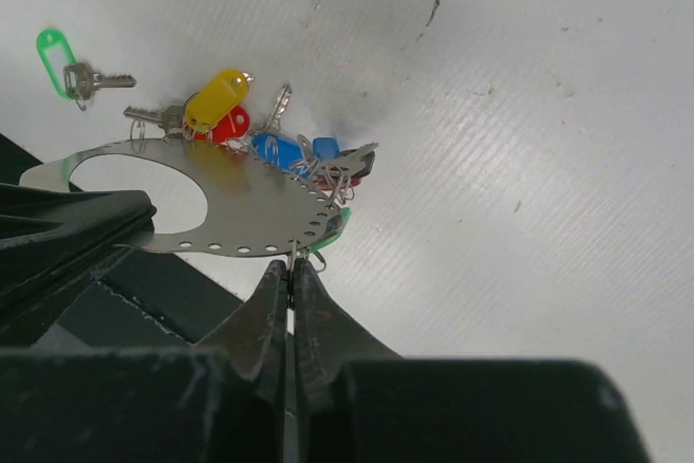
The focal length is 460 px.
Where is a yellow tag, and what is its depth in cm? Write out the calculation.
Position in the image: (221, 95)
Endpoints: (189, 126), (243, 74)
Size in pixels = sqrt((243 - 189)^2 + (126 - 74)^2) = 75 px
Real size ≈ 4.9 cm
Depth = focal length * real size / size in pixels = 460 * 4.9 / 75 = 30.1 cm
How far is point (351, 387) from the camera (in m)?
0.032
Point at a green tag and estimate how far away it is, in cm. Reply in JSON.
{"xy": [53, 48], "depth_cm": 31.4}
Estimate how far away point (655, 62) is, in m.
0.238
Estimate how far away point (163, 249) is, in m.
0.158
